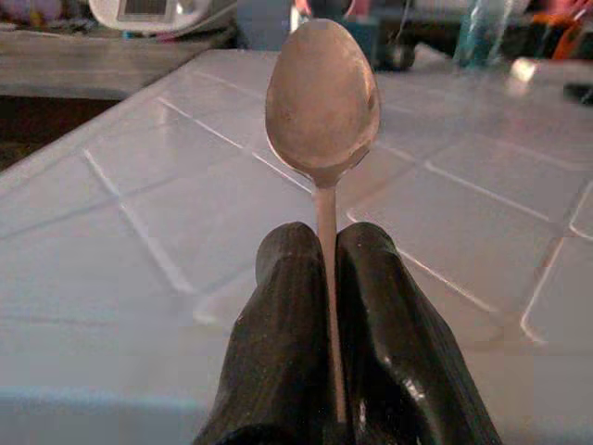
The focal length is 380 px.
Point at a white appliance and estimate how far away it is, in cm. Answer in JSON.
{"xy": [139, 16], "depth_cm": 78.4}
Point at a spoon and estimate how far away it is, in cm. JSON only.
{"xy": [321, 101], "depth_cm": 12.8}
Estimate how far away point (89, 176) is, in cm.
25.3
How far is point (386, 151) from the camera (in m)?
0.301
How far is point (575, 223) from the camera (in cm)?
21.3
